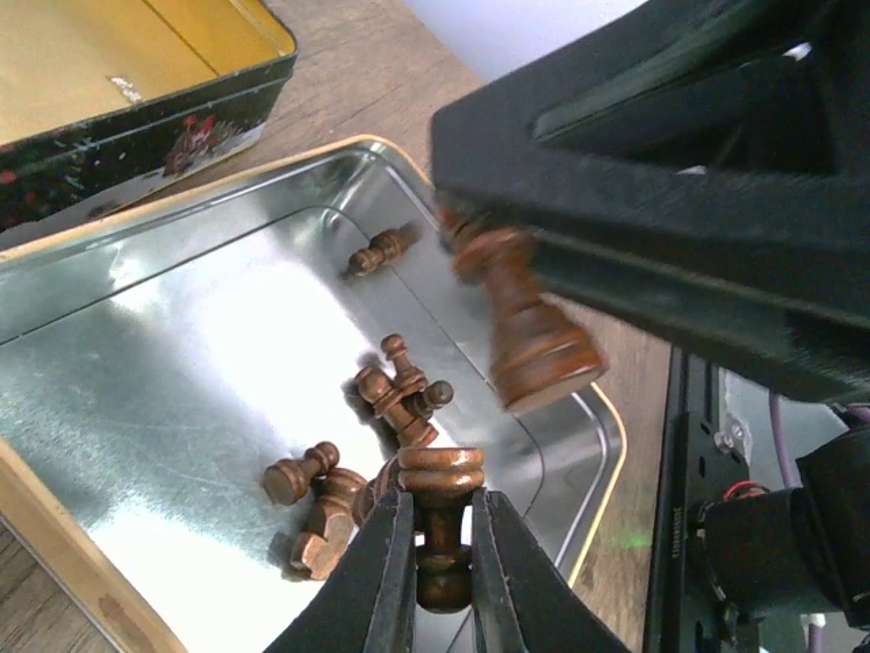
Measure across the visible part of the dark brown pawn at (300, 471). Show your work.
Actual span ~ 2.8 cm
Edge pixels: (269, 493), (336, 448)
Span in the image = sqrt((336 - 269)**2 + (493 - 448)**2) = 81 px
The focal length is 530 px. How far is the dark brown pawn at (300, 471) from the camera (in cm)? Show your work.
Distance = focal length * actual span / span in the image = 530 * 2.8 / 81 = 18.3 cm
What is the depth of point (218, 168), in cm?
24.7
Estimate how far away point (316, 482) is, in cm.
20.1
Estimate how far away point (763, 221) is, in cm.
6.3
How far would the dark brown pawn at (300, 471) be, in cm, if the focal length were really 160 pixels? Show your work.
Distance = focal length * actual span / span in the image = 160 * 2.8 / 81 = 5.5 cm
